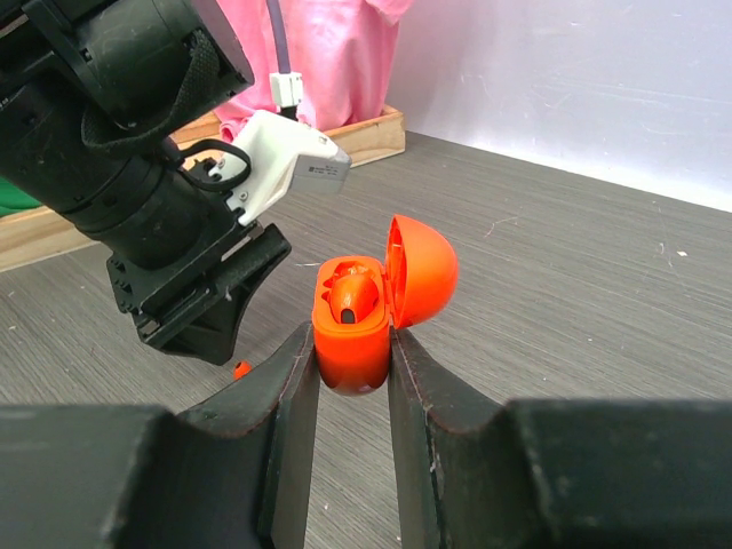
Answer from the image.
| the spot at pixel (90,331) camera depth | 15.2 inches |
| closer to viewer the spot at pixel (130,276) vs the spot at pixel (581,463) | The spot at pixel (581,463) |
| the spot at pixel (174,200) observed depth | 8.9 inches |
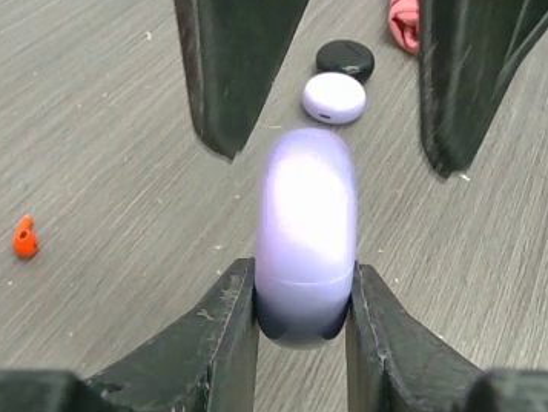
| the spot at pixel (364,9) camera depth | 22.9 inches |
| closer to viewer the spot at pixel (303,137) vs the spot at pixel (115,186) | The spot at pixel (303,137) |
| the spot at pixel (181,149) observed depth | 17.2 inches |
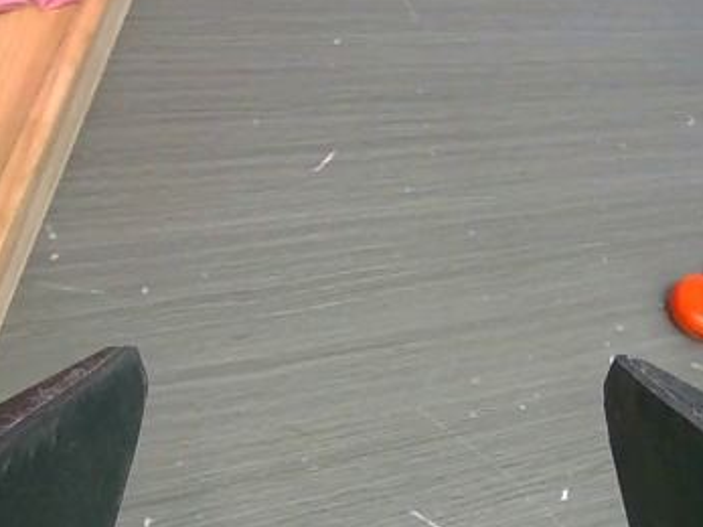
| the spot at pixel (637,185) camera depth | 24.4 inches |
| closer to viewer the spot at pixel (167,90) vs the spot at pixel (683,130) | The spot at pixel (167,90) |
| the spot at pixel (533,25) observed depth | 27.5 inches |
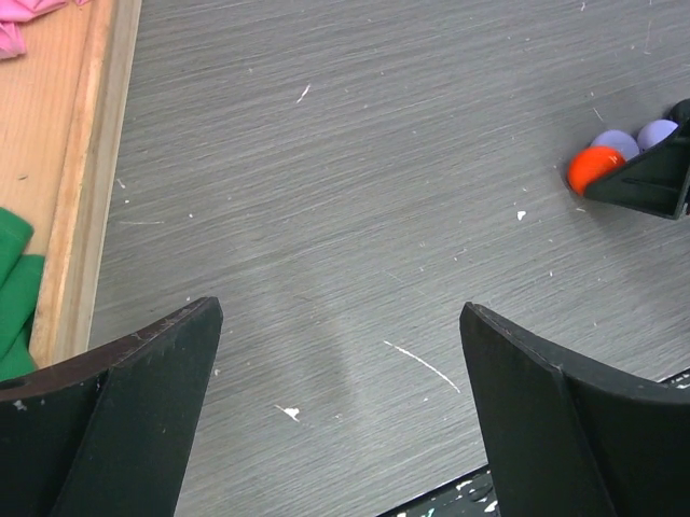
| the spot at pixel (189,190) camera depth | 14.6 inches |
| closer to viewer the spot at pixel (602,304) vs the spot at pixel (243,447) | The spot at pixel (243,447) |
| the spot at pixel (412,249) observed depth | 15.2 inches |
